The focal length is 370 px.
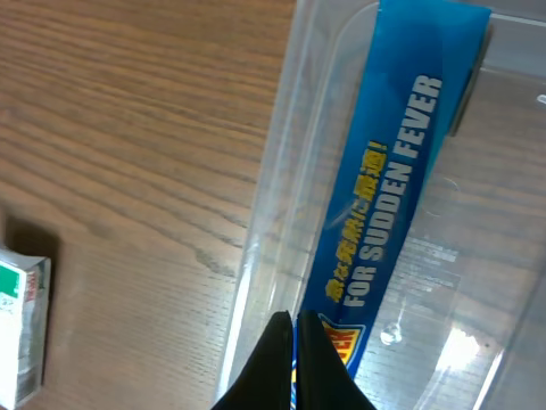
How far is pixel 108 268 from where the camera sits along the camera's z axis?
25.9 centimetres

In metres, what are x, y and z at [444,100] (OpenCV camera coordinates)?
(0.042, -0.026, 0.088)

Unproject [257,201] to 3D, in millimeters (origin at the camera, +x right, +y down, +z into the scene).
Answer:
(-8, -2, 217)

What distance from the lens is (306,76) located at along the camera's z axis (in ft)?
0.638

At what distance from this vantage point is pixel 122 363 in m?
0.273

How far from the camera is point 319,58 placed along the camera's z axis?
191 mm

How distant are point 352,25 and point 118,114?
0.485 ft

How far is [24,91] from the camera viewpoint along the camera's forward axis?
9.85 inches

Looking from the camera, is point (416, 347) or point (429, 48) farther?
point (416, 347)

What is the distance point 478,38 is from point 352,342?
8.4 centimetres

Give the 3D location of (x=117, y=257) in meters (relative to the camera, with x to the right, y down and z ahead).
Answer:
(-0.104, 0.036, 0.255)

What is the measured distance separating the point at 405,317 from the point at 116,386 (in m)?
0.217

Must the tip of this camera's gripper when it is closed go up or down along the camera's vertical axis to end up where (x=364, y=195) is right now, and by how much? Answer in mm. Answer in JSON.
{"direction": "up", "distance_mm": 37}

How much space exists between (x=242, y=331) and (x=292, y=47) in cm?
17.3

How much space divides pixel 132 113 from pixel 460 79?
196mm

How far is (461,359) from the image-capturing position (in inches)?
7.86

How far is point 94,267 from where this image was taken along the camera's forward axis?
0.862 feet

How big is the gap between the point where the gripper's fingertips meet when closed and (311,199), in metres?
0.119

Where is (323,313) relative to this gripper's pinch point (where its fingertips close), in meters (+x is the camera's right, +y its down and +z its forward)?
(0.009, -0.005, 0.005)

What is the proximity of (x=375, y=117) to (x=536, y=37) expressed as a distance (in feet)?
0.424

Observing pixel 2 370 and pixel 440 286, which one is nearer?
pixel 440 286

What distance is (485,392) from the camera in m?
0.199

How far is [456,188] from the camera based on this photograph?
7.21 inches

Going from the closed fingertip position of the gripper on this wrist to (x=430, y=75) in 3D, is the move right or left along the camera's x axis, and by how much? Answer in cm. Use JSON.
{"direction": "right", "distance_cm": 3.3}

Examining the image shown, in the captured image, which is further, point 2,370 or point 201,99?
point 2,370

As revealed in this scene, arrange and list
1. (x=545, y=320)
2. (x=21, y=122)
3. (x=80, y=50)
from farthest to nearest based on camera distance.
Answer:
(x=21, y=122) > (x=80, y=50) > (x=545, y=320)

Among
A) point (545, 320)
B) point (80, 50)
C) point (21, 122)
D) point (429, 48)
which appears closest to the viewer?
point (429, 48)
